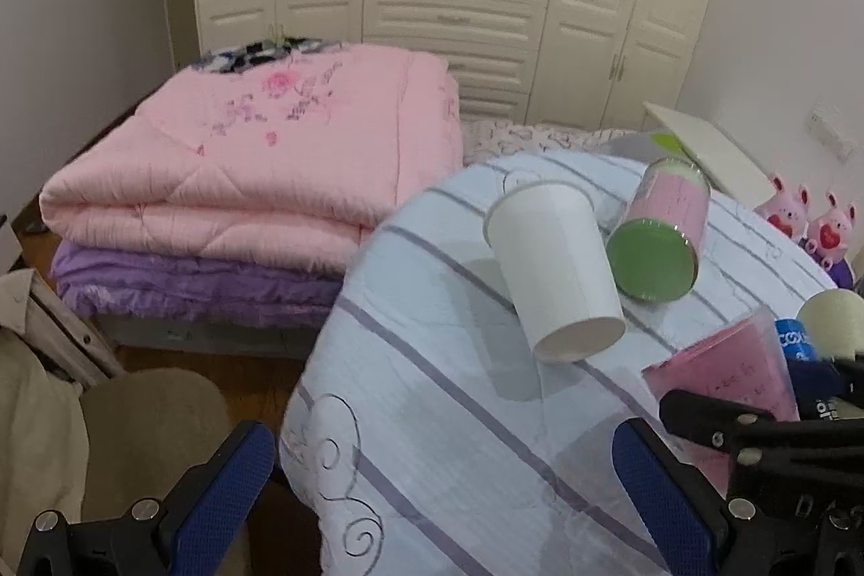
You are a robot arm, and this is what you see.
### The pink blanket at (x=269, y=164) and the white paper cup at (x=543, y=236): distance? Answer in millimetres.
~580 mm

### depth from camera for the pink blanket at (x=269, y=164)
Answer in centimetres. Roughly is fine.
~63 cm

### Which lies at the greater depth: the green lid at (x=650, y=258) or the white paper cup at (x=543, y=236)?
the green lid

